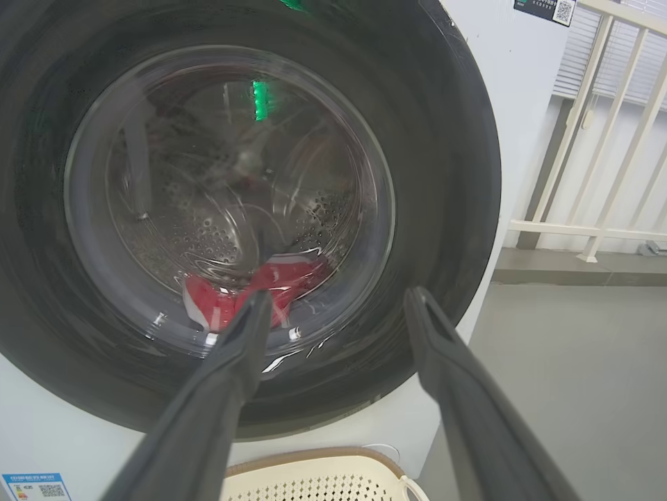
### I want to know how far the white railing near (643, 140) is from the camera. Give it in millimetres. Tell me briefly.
About 1439mm from the camera.

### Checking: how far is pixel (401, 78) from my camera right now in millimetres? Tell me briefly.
About 283mm from the camera.

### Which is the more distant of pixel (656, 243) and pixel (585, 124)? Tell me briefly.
My answer is pixel (656, 243).

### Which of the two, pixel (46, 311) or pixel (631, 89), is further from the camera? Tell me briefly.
It's pixel (631, 89).

